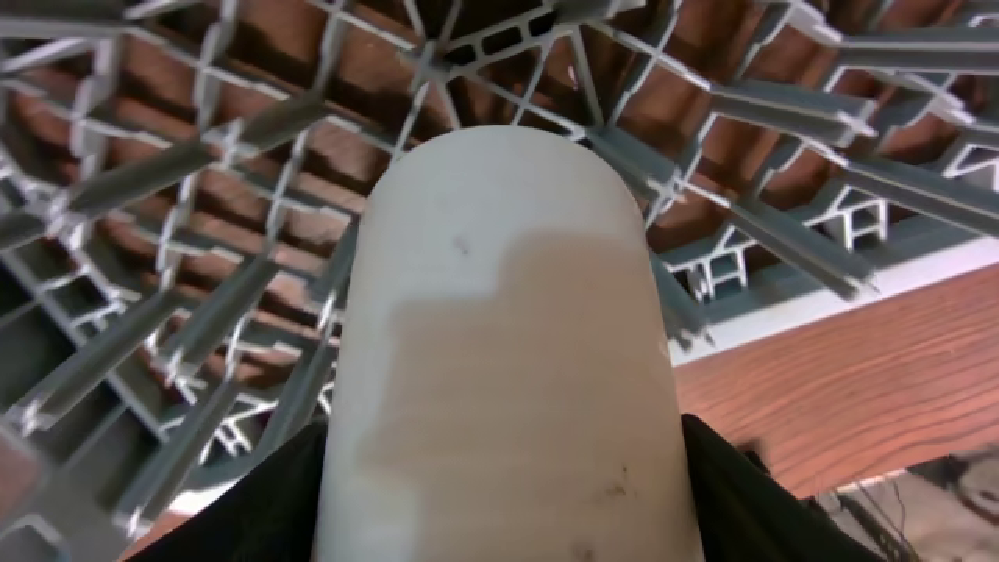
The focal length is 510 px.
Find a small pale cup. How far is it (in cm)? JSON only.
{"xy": [501, 313], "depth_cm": 7.4}
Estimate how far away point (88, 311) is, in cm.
23.4
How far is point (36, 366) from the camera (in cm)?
22.3
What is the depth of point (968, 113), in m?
0.223
